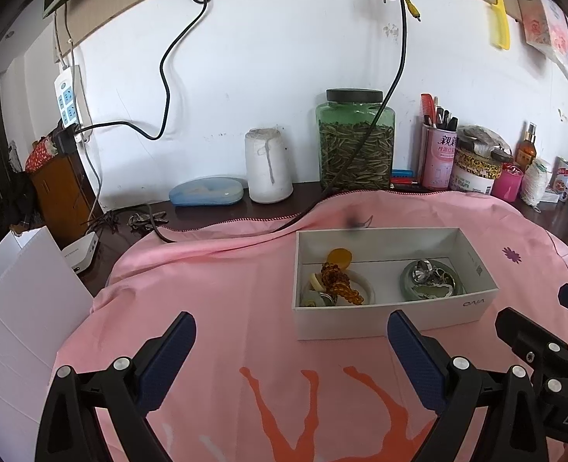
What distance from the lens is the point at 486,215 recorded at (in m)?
0.289

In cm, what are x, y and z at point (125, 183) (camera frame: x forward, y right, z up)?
(44.9, -36.1, 11.3)

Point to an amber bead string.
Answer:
[340,283]

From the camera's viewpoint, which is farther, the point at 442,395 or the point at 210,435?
the point at 210,435

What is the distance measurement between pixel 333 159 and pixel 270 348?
0.276 m

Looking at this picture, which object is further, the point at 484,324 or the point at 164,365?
the point at 484,324

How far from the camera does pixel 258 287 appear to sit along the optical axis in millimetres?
242

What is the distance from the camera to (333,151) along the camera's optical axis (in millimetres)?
339

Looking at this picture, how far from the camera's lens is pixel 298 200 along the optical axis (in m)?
0.393

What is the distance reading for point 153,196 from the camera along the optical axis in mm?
468

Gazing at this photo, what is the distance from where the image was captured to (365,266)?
0.246 metres

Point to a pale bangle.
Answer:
[365,287]

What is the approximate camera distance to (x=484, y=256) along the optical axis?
0.227m

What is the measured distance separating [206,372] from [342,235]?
182 mm

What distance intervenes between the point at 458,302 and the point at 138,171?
56.6cm

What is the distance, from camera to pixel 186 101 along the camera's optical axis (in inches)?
13.96

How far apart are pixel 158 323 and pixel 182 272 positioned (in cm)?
7.5

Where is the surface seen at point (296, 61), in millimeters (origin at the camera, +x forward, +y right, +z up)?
(315, 18, 276)

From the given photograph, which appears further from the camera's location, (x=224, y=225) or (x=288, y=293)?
(x=224, y=225)

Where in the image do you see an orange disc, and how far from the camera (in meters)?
(340, 257), 0.234 meters
